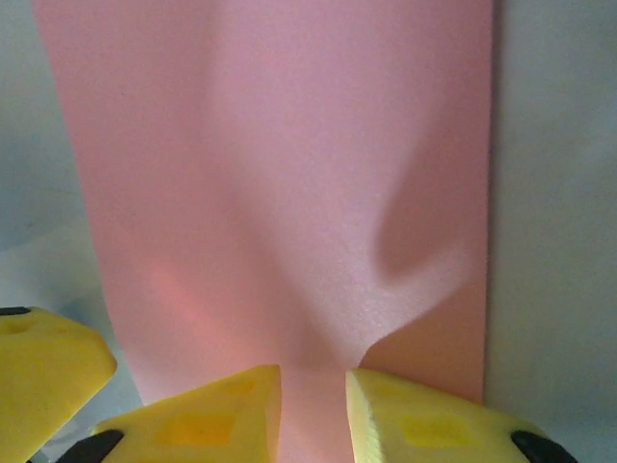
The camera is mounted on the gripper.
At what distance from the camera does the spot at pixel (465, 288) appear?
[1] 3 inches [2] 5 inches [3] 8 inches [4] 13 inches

1

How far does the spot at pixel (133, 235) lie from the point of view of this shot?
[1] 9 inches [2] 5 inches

2

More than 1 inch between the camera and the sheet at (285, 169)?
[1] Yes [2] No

1

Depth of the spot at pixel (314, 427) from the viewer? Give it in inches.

4 inches

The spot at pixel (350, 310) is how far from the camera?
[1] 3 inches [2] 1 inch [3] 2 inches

1

